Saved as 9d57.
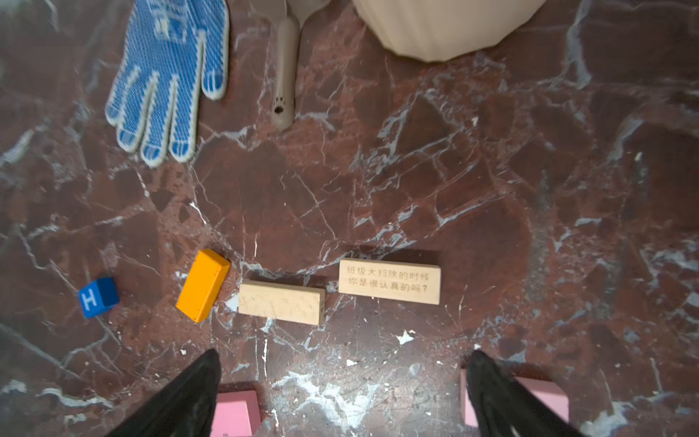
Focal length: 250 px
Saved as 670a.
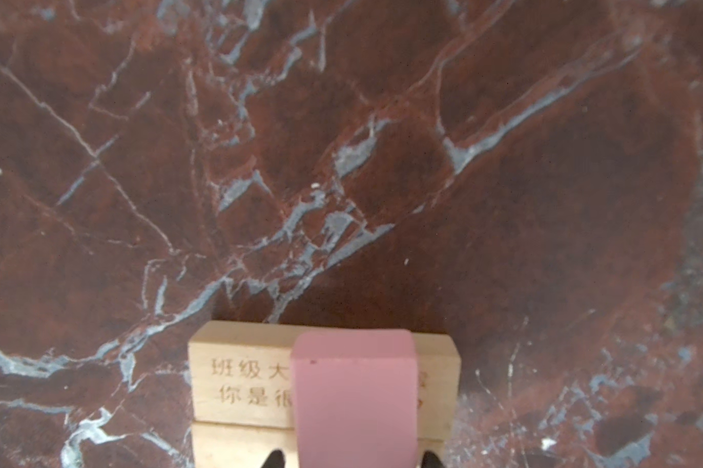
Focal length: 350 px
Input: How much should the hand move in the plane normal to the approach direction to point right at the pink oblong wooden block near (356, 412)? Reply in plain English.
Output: Jog 0.003 metres right and 0.024 metres up.
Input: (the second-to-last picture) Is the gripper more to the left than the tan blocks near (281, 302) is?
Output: nope
